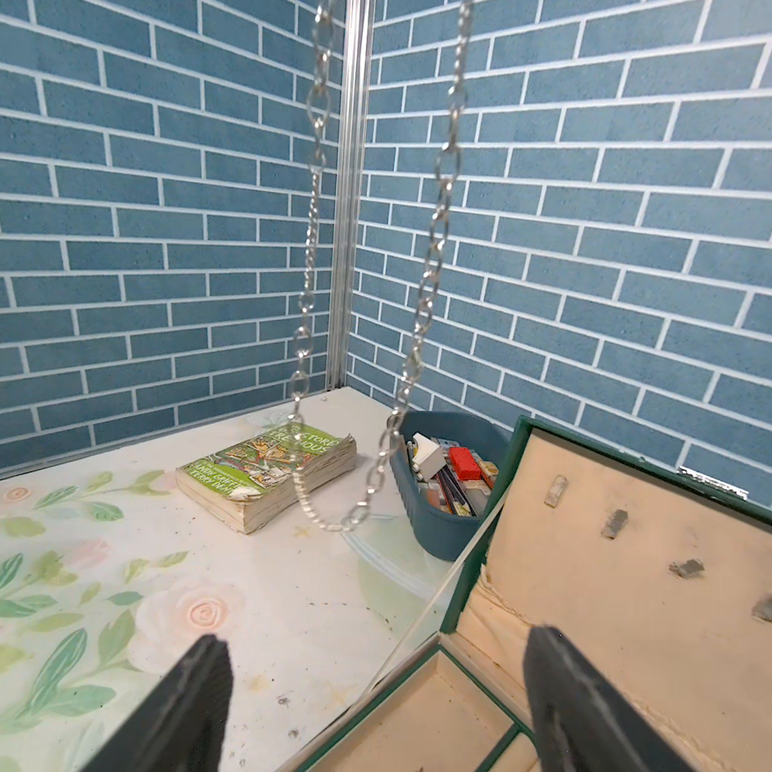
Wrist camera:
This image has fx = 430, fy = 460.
the box at pixel [679, 569] distance along gripper axis - 127 mm
the box at pixel [679, 569] lateral position vs fingertips - 184 mm to the right
